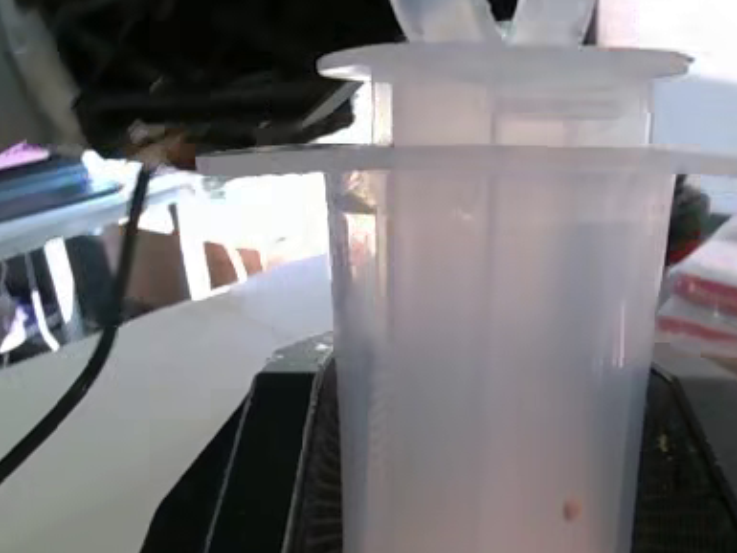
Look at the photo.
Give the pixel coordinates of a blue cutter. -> I can't find the blue cutter in this picture.
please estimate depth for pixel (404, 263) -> The camera is 7.4 cm from pixel (404, 263).
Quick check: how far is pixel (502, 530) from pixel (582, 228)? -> Around 3.2 cm.
